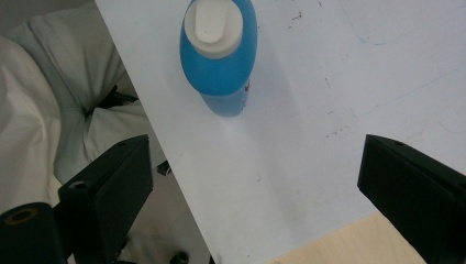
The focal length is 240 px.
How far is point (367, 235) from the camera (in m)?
0.309
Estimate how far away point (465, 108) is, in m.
0.306
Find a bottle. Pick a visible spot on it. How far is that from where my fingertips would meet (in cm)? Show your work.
Where the fingertips would meet: pixel (251, 145), depth ≈ 11.2 cm
Bottle: pixel (219, 30), depth ≈ 12.5 cm
Ahead = object depth - fingertip depth = 12.5 - 11.2 = 1.3 cm
Right of the fingertips ≈ -1.6 cm
Down from the fingertips ≈ -6.0 cm
Total distance = √(ahead² + right² + down²) = √(1.3² + (-1.6)² + (-6.0)²) = 6.3 cm
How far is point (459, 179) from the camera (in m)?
0.065
